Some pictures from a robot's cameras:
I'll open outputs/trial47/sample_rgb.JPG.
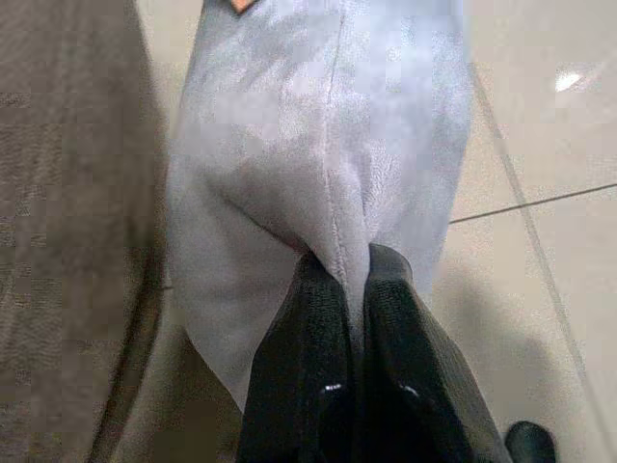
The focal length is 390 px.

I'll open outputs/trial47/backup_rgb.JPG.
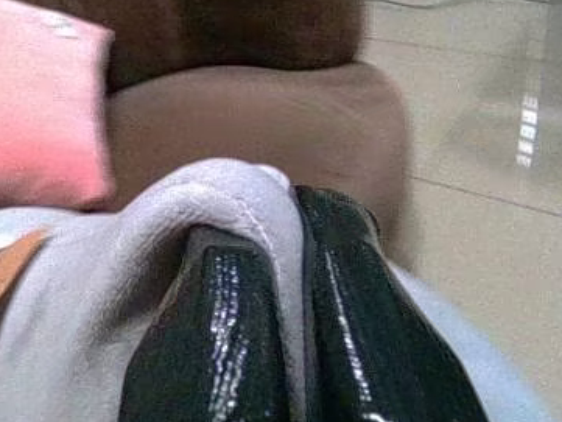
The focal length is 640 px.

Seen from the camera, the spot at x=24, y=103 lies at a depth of 76.4 centimetres.
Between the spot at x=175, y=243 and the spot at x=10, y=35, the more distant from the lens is the spot at x=10, y=35.
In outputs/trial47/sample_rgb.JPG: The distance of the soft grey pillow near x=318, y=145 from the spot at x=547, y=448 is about 57.8 centimetres.
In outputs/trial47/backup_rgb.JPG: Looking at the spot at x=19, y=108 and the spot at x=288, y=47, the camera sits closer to the spot at x=19, y=108.
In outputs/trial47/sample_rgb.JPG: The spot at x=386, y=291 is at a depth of 6.9 centimetres.
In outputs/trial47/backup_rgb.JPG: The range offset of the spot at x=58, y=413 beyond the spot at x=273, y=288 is 2.5 centimetres.
